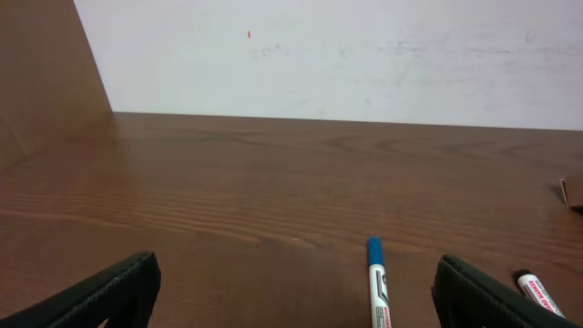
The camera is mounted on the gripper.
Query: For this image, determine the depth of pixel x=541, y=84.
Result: That's 51.1 cm.
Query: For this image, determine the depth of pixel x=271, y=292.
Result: That's 27.6 cm.
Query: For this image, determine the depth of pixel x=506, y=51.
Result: That's 49.8 cm.
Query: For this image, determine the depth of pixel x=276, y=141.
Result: That's 54.6 cm.
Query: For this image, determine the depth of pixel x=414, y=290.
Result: That's 27.2 cm.
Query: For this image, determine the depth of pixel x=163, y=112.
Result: That's 69.9 cm.
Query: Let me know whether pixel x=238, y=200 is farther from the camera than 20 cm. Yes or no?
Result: yes
